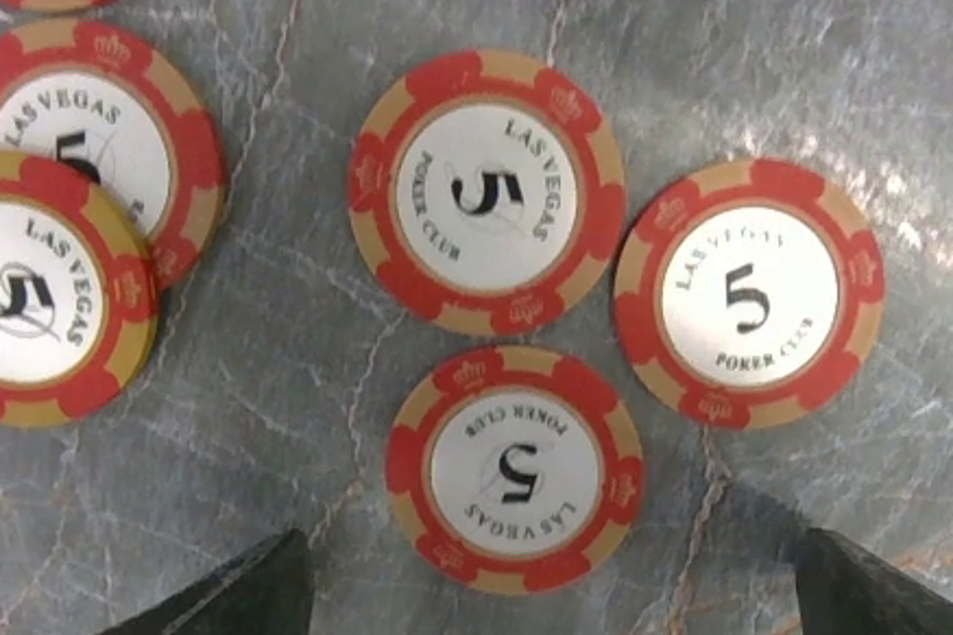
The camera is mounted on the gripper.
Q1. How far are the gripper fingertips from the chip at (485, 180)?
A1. about 58 millimetres

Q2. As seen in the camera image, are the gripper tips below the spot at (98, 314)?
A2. yes

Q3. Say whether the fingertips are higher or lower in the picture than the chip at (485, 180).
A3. lower

